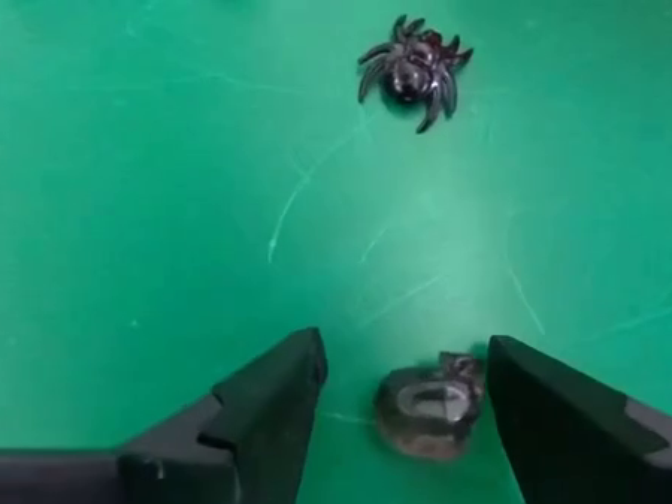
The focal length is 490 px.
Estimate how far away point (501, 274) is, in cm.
10.8
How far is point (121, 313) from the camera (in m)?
0.102
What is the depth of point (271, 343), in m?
0.103
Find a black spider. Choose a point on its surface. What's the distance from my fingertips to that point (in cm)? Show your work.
Where the fingertips would meet: pixel (408, 353), depth ≈ 10.9 cm
Black spider: pixel (415, 68), depth ≈ 12.0 cm
Ahead = object depth - fingertip depth = 12.0 - 10.9 = 1.1 cm
Right of the fingertips ≈ 0.3 cm
Down from the fingertips ≈ -6.9 cm
Straight-line distance = √(ahead² + right² + down²) = √(1.1² + 0.3² + (-6.9)²) = 7.0 cm
